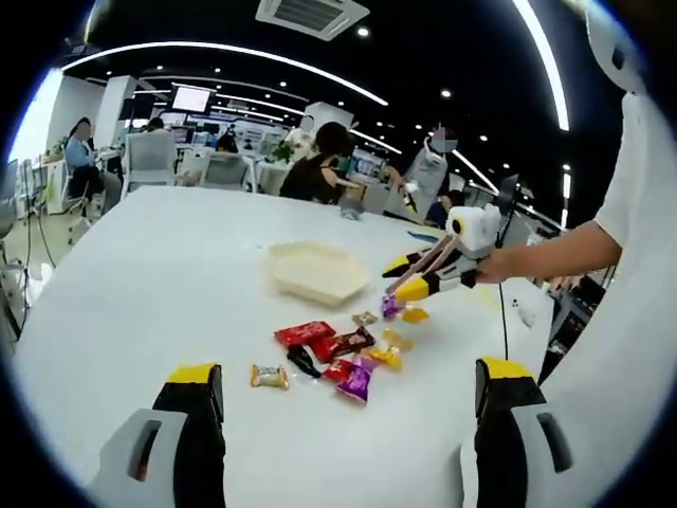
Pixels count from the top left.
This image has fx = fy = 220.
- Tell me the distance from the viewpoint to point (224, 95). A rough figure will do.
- 166 in from the camera.
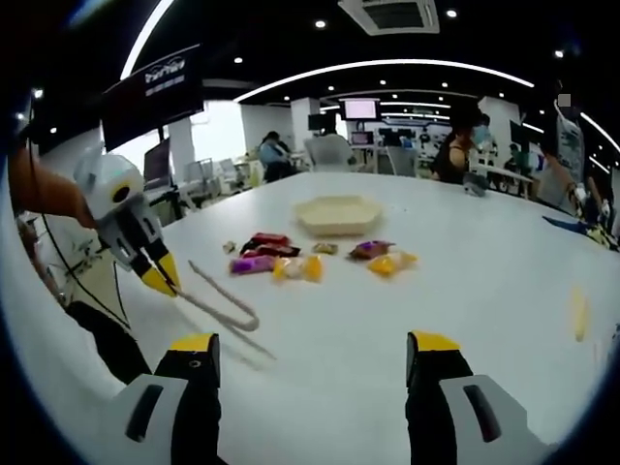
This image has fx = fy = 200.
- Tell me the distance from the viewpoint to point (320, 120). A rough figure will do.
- 140 in from the camera.
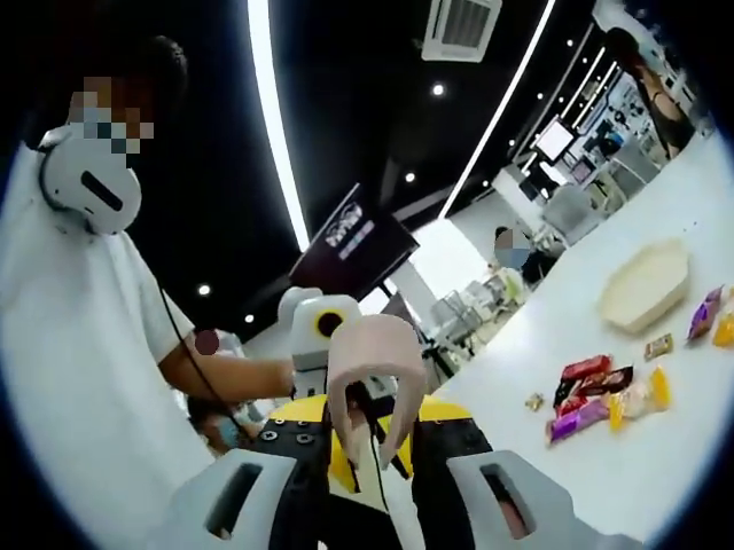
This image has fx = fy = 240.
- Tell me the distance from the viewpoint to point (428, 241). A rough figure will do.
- 219 in from the camera.
